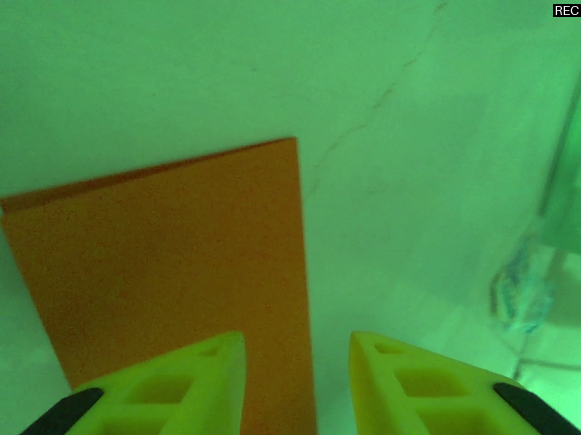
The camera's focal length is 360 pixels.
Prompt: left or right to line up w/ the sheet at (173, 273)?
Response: Left

